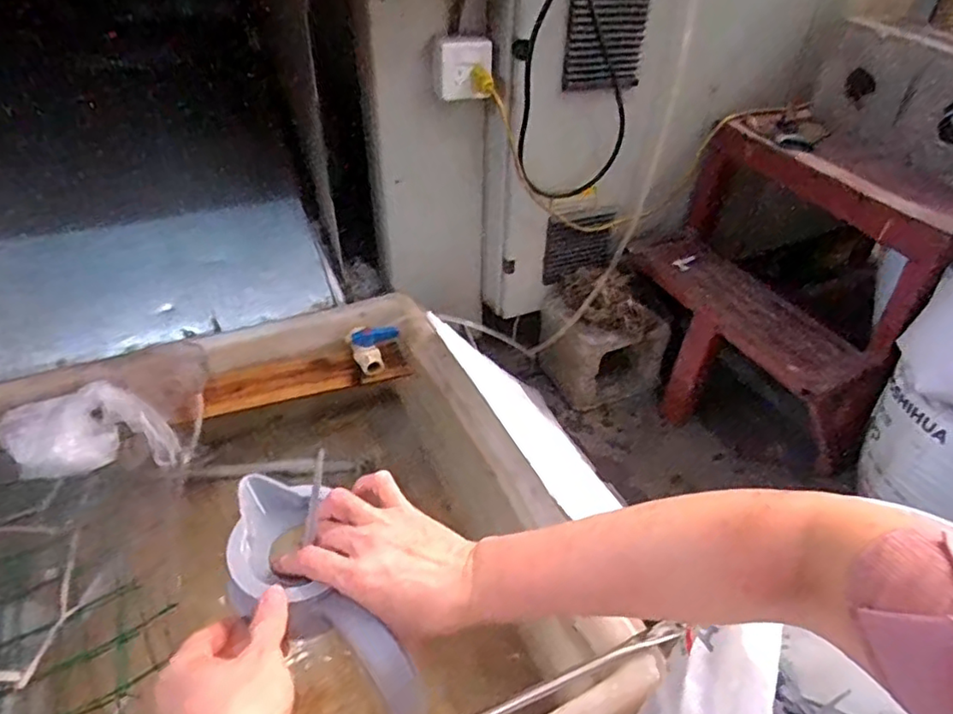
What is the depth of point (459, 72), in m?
0.967
